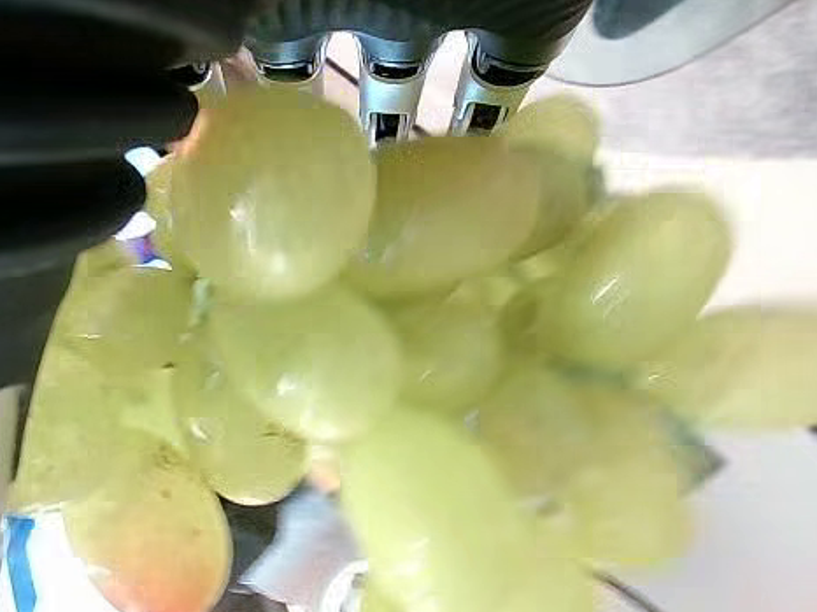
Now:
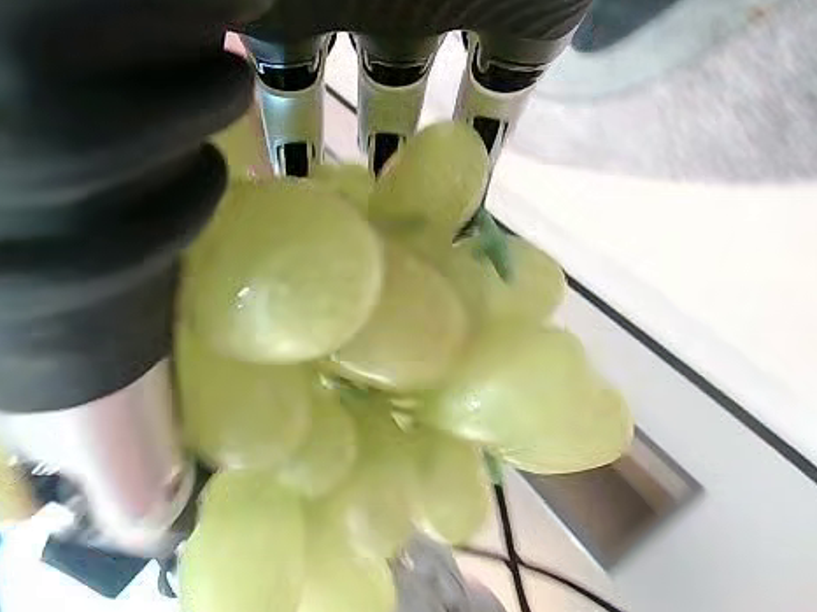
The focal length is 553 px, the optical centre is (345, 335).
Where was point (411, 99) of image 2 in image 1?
on the gripper
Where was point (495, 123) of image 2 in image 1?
on the gripper
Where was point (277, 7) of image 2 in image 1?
on the gripper
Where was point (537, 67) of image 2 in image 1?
on the gripper
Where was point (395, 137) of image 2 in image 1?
on the gripper
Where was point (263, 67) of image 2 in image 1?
on the gripper
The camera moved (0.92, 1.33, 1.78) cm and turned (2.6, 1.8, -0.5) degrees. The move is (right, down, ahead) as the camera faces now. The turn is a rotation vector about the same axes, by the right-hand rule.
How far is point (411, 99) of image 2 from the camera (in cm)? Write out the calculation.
Same point in image 1: it moves with the camera, so can't triangulate
Depth ≈ 14.8 cm
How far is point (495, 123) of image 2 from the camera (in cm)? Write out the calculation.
Same point in image 1: it moves with the camera, so can't triangulate
Depth ≈ 14.0 cm
